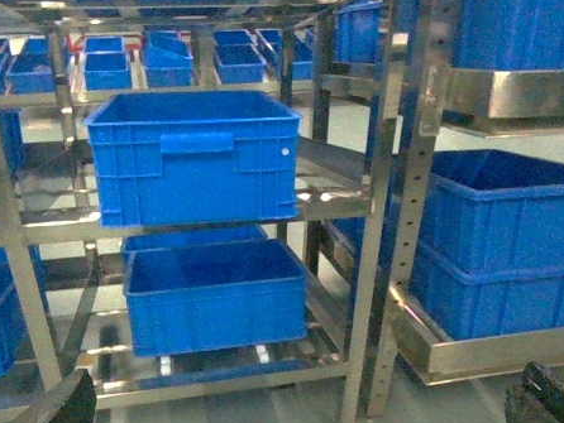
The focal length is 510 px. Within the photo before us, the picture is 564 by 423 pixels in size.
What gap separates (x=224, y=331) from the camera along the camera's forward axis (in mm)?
1174

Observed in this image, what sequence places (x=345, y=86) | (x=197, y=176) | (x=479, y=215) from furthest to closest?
(x=345, y=86)
(x=479, y=215)
(x=197, y=176)

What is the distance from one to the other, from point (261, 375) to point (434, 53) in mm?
730

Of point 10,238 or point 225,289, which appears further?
point 225,289

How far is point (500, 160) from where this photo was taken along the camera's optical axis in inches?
56.16

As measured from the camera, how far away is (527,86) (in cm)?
82.6

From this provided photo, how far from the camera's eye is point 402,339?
3.858 feet

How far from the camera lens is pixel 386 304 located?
44.96 inches

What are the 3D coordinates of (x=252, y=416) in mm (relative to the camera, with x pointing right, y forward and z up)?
(-80, 1325, -551)

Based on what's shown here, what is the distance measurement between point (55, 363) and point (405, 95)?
0.848 meters

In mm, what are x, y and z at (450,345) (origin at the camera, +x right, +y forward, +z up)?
(351, 1058, -281)

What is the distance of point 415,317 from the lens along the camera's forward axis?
1.147 m

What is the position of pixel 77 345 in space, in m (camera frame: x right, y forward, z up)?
(-0.514, 1.239, -0.337)

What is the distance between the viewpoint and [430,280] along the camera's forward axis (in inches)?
46.36

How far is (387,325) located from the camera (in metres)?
1.169

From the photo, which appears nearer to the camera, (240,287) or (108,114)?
(108,114)

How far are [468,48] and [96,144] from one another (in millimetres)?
641

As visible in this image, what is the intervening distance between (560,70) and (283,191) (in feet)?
1.551

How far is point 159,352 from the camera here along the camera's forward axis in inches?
45.21

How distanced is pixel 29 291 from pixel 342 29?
1171 millimetres

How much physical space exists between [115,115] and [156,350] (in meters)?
0.535

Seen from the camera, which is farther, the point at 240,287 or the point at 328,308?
the point at 328,308

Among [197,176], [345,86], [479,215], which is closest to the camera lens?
[197,176]
